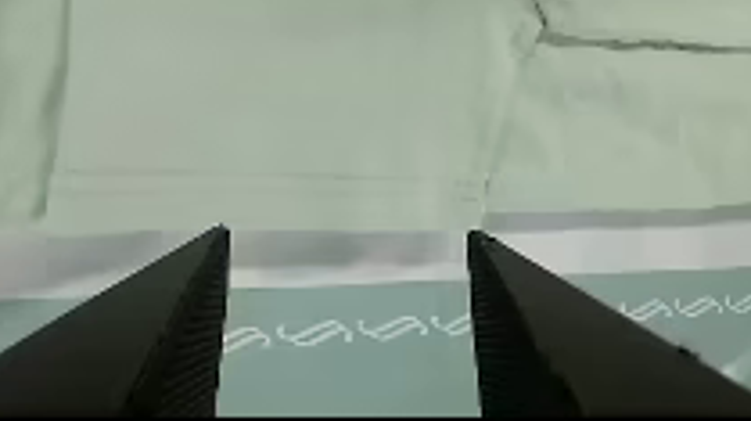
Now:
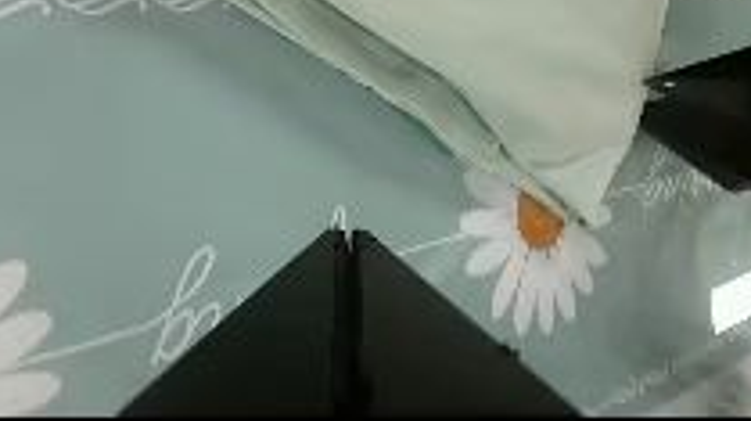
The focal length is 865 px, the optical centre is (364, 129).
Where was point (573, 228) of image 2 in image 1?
out of view
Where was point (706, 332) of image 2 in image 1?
out of view
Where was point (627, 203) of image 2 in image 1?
out of view
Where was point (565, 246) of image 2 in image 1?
out of view
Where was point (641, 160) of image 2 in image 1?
out of view
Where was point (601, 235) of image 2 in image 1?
out of view
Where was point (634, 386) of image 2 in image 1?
out of view
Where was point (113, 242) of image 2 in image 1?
out of view
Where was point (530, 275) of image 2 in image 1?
out of view
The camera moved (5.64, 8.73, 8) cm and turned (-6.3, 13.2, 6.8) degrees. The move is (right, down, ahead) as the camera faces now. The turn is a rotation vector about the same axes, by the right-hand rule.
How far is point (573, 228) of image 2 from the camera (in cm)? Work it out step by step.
Match in image 1: out of view, so can't triangulate
Depth ≈ 46.6 cm
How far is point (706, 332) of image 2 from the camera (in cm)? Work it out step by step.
Match in image 1: out of view, so can't triangulate
Depth ≈ 55.1 cm
